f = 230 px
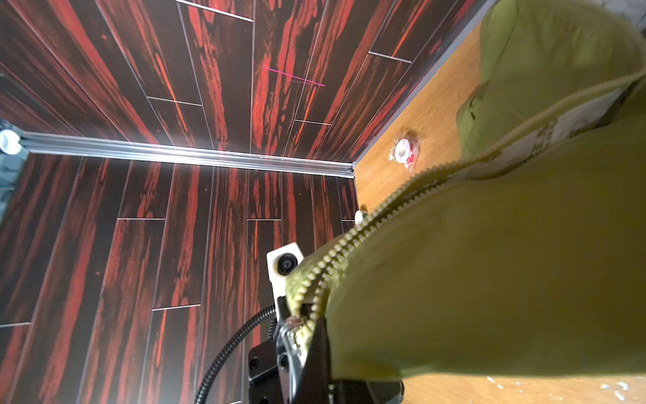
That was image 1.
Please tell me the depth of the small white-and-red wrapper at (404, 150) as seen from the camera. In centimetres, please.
53.8

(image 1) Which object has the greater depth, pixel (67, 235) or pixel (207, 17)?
pixel (67, 235)

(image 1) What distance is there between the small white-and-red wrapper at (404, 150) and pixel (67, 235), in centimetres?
87.4

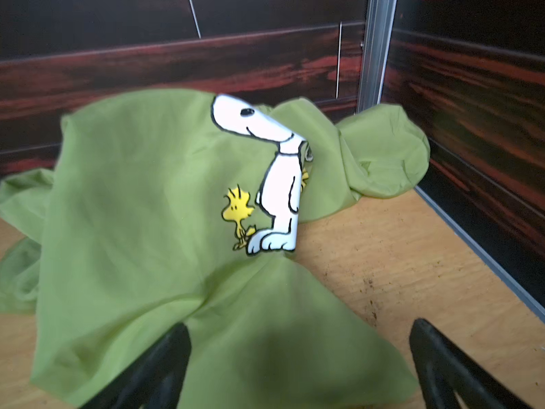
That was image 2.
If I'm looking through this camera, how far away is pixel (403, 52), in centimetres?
33.6

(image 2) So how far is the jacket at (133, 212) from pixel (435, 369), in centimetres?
19.3

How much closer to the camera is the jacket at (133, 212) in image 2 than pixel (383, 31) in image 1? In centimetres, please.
24.8

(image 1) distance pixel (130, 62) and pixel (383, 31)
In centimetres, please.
48.8

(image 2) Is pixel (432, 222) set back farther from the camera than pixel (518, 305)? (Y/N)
Y.

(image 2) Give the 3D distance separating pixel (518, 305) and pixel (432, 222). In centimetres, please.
9.8

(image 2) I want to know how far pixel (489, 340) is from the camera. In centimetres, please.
15.6

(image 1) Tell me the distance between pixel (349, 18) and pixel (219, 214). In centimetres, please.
60.6

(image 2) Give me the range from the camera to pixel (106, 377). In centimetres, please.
16.3

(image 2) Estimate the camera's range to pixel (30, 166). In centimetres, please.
43.9

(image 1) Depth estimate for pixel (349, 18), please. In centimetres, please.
39.6

